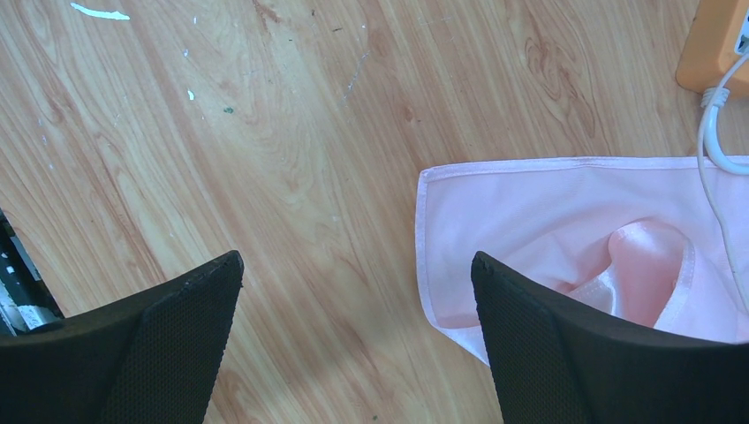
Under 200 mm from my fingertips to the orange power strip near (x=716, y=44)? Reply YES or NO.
NO
